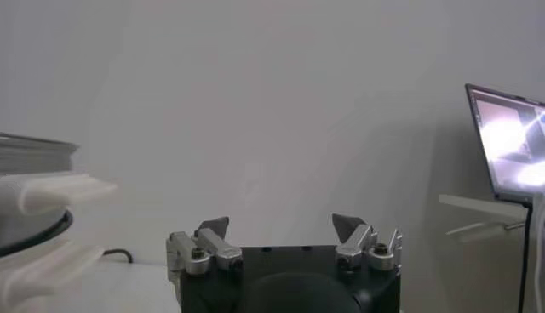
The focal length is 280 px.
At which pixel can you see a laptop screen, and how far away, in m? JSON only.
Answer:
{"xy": [510, 139], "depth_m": 0.578}

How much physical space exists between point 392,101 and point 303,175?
0.275 meters

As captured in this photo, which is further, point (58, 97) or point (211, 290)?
point (58, 97)

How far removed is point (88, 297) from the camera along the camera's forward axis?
40.0 cm

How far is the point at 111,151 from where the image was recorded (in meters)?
0.549

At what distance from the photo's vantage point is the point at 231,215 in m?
0.587

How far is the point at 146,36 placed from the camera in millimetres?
557

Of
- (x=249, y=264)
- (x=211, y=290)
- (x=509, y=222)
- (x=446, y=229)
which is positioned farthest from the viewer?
(x=446, y=229)

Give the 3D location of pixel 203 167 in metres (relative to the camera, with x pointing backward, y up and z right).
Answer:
(-0.579, -0.013, -0.146)

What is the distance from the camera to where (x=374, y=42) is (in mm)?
644

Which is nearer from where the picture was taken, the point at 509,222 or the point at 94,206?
the point at 509,222

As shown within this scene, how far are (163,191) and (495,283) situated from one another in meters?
0.835

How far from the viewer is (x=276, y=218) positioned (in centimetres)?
60.4

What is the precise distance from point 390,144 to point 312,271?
579mm

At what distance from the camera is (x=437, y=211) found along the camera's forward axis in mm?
676

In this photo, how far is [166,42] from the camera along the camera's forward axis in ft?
1.850

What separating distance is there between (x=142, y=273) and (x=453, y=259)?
70.2 cm

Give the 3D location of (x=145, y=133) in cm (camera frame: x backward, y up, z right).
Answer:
(-56.0, 5.6, -25.9)
